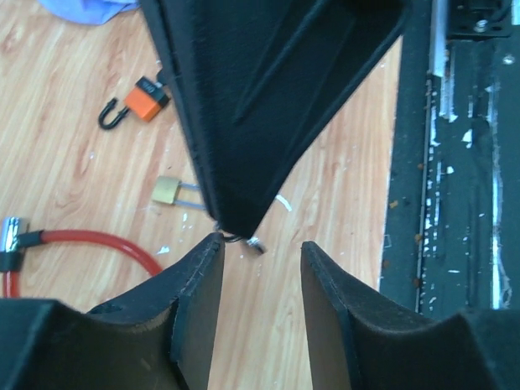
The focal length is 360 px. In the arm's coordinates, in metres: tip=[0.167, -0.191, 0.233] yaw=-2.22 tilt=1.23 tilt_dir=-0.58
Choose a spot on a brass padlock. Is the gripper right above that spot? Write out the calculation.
Brass padlock: pixel (169, 190)
Going straight down, the gripper lands at: (261, 245)
Error right in the picture: about -0.144 m
Error up in the picture: about 0.113 m
Picture right, in the arm's axes = (cos(yaw), sin(yaw)) = (cos(-2.22), sin(-2.22)) = (-0.605, -0.797)
Picture up, in the arm's axes = (-sin(yaw), cos(yaw)) = (0.797, -0.605)
Move = error right * picture right + error up * picture up = -0.144 * (-0.605, -0.797) + 0.113 * (0.797, -0.605) = (0.177, 0.046) m
Goal = tip + move = (0.167, -0.191) + (0.177, 0.046) = (0.344, -0.145) m
Length of the move = sqrt(0.177^2 + 0.046^2) = 0.183 m
Lined up (within 0.02 m)? 0.183 >= 0.02, so no
